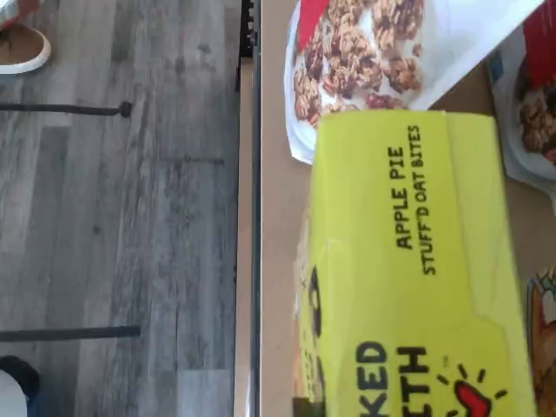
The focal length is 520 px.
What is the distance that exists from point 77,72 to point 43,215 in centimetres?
33.5

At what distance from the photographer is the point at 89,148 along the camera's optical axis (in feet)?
3.56

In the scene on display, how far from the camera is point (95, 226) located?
3.364ft

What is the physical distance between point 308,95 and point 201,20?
3.497ft

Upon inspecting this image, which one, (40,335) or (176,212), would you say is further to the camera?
(176,212)

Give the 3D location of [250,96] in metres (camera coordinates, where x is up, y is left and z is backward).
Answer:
(0.251, 0.072, -1.087)

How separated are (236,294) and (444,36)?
795mm

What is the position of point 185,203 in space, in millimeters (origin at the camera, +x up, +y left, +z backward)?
(29, 203, -1063)

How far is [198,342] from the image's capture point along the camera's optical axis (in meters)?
0.97

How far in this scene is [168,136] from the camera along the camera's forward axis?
3.653 feet

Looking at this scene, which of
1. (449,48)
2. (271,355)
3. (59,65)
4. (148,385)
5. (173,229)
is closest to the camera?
(449,48)

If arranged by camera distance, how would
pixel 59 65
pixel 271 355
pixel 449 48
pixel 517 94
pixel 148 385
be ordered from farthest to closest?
pixel 59 65 → pixel 148 385 → pixel 517 94 → pixel 271 355 → pixel 449 48

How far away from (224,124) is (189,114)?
0.257 ft

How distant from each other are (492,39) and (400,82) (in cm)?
4.7

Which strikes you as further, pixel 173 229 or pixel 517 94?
pixel 173 229

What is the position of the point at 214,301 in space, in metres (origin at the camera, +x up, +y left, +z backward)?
(-0.158, 0.136, -1.000)

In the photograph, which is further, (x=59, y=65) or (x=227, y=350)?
(x=59, y=65)

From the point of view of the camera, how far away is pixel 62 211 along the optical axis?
103.0 cm

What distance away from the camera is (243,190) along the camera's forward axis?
3.313 ft

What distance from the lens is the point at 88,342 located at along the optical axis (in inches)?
37.31

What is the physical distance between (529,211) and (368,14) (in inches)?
6.81

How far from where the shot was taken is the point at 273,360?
0.27m

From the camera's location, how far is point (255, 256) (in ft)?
0.98
